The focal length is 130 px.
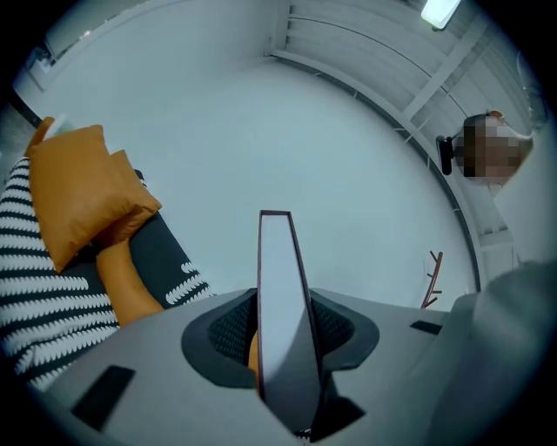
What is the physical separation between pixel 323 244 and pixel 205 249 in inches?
21.34

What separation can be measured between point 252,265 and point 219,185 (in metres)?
0.42

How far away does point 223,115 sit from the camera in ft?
2.44

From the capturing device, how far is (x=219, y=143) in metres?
0.68

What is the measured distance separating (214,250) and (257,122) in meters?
0.85

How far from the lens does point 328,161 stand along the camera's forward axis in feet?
2.42

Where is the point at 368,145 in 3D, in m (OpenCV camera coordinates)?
(0.734, -0.634, 0.844)

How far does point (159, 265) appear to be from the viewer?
1.354 feet

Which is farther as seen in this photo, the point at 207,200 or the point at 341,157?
the point at 341,157

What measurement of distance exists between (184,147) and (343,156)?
1010 mm

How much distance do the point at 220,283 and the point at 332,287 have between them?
51.0 centimetres

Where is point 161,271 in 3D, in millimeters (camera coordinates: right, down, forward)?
(-461, 186, 407)

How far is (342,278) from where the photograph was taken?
0.58m

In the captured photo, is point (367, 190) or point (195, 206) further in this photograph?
point (367, 190)

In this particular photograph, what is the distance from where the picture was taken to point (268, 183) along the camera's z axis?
2.133 feet

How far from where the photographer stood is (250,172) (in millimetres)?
654

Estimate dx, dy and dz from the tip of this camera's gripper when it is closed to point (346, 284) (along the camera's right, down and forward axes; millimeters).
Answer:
(332, 241, 461)

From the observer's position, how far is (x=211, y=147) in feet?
2.17

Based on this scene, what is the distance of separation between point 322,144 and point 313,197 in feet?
1.39

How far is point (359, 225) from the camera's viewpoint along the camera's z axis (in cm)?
65.4

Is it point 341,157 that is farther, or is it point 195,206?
point 341,157

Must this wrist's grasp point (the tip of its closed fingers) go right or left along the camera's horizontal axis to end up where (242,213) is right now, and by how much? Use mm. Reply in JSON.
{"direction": "left", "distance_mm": 171}

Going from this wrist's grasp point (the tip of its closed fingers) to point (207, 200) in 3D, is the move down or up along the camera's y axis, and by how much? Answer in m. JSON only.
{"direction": "up", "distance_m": 0.169}

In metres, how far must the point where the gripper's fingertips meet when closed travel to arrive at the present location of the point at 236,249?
0.49

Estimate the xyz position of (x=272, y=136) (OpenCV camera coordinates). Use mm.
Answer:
(-29, -555, 738)
